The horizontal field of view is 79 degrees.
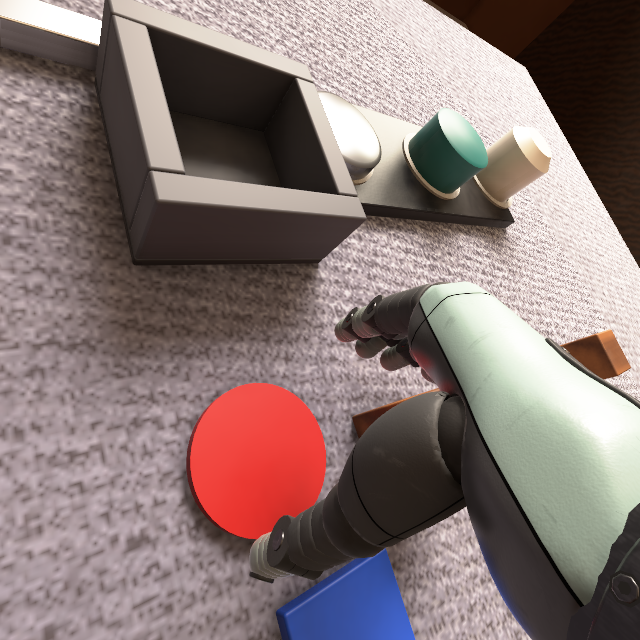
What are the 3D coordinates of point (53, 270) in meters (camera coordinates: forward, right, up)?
(0.220, -0.151, 0.028)

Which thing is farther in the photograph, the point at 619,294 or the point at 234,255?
the point at 619,294

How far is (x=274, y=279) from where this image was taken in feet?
1.00

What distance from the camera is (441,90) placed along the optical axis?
65.5cm

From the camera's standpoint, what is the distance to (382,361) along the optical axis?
22.9 centimetres

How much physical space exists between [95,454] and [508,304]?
1.552 ft

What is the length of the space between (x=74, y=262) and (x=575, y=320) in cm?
64.9

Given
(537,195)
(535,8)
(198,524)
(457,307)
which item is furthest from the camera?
(535,8)

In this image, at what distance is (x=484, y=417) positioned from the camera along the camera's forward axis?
8.3cm

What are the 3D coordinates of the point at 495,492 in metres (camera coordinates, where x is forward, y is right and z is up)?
(0.073, 0.033, -0.032)

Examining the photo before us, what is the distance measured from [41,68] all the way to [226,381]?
24.7 cm

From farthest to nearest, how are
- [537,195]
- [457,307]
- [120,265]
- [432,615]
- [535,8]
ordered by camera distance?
[535,8] → [537,195] → [432,615] → [120,265] → [457,307]

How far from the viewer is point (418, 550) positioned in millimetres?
281

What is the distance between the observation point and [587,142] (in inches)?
84.32

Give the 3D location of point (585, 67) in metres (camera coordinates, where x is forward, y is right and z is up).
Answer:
(2.115, 1.447, 1.376)

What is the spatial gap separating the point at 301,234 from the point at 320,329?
0.255ft

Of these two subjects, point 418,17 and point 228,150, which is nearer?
point 228,150

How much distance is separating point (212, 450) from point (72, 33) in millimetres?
290

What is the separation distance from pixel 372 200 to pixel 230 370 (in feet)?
0.76

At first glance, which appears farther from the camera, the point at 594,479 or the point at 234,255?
the point at 234,255

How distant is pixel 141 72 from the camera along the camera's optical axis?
221mm

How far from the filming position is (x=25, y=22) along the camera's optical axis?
0.24 metres

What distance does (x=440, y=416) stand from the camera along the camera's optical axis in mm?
96
